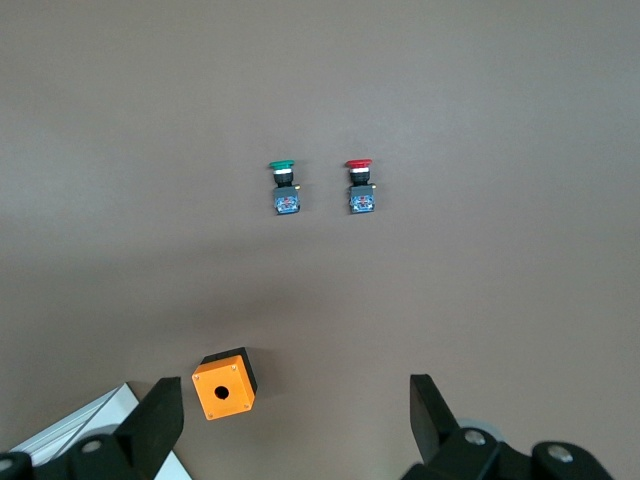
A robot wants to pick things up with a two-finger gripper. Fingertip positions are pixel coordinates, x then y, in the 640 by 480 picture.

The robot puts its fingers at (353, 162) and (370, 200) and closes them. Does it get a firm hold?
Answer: No

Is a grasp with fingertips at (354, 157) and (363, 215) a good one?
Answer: Yes

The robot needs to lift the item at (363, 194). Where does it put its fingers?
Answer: [[341, 187], [380, 184]]

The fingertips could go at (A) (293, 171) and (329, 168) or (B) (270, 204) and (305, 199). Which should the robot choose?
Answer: B

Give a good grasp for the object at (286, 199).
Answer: [[268, 188], [305, 184]]

